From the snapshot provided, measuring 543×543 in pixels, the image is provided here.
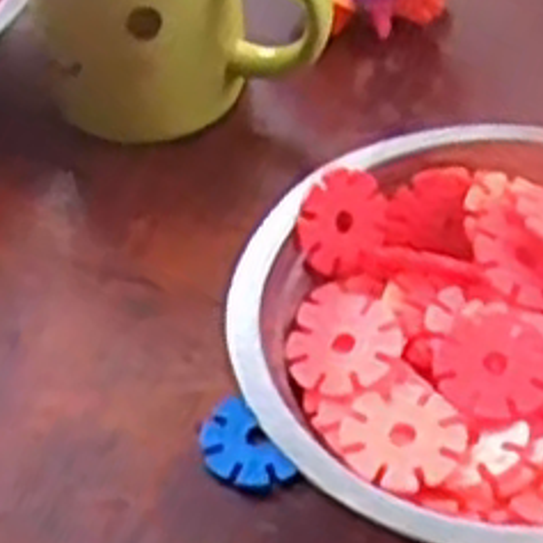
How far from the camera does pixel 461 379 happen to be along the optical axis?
14.57 inches

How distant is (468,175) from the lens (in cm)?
41.5

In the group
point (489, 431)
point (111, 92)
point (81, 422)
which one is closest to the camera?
point (489, 431)

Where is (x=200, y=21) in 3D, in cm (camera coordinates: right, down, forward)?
(-2.4, -8.3, 45.2)

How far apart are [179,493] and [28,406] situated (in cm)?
5.5

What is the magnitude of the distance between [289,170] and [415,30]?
7.9 centimetres

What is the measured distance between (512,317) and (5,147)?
7.86 inches

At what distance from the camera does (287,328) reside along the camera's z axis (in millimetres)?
389

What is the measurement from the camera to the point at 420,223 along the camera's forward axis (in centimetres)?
41.3

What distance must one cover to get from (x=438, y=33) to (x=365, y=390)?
0.198 meters

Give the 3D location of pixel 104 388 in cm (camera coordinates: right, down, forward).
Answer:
(-4.9, 3.4, 41.1)

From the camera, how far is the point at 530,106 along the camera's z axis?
50.6cm

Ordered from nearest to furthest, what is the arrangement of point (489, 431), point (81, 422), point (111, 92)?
point (489, 431) → point (81, 422) → point (111, 92)

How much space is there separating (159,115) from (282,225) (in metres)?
0.096

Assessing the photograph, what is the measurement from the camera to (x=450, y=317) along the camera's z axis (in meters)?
0.384

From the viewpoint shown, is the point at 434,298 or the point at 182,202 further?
the point at 182,202

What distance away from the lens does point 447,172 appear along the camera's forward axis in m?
0.415

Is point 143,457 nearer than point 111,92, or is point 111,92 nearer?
point 143,457

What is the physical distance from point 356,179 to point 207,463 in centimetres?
9.2

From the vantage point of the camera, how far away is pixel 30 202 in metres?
0.464

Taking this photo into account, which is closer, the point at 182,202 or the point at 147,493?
the point at 147,493

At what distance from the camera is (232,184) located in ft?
1.577

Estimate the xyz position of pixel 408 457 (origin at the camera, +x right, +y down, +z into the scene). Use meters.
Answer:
(0.035, 0.047, 0.356)
